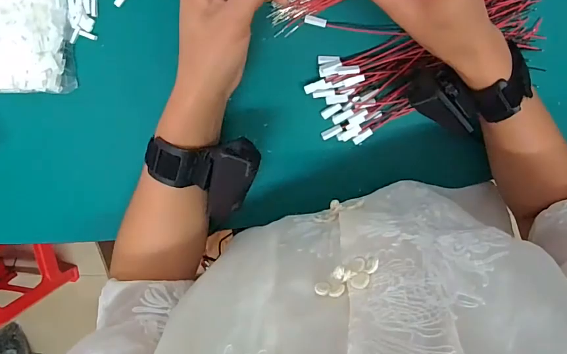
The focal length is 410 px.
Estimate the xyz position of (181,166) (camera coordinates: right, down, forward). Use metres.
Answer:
(-0.080, -0.007, 0.314)

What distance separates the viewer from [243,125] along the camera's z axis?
378mm

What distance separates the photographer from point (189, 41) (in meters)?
0.27

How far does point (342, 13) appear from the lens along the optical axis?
0.33m

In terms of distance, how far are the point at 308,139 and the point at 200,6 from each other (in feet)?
0.53

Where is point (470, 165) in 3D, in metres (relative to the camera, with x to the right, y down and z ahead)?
(0.178, -0.005, 0.359)

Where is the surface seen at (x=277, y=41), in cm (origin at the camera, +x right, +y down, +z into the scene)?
(-0.4, -12.0, 34.5)

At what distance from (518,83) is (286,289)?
218 mm

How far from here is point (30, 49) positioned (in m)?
0.32

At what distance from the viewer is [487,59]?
0.24m

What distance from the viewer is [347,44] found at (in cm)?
34.2

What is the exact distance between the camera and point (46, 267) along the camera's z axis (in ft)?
3.65

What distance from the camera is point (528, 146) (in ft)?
0.97

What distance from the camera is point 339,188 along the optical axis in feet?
1.27
